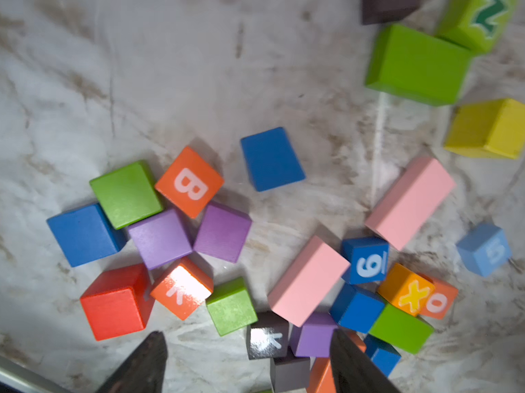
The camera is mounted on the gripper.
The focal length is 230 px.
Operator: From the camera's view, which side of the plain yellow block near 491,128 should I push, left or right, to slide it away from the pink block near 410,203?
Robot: left
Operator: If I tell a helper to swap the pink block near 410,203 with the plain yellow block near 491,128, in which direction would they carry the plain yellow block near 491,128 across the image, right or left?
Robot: left
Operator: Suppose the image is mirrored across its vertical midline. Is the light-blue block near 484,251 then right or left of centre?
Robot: left
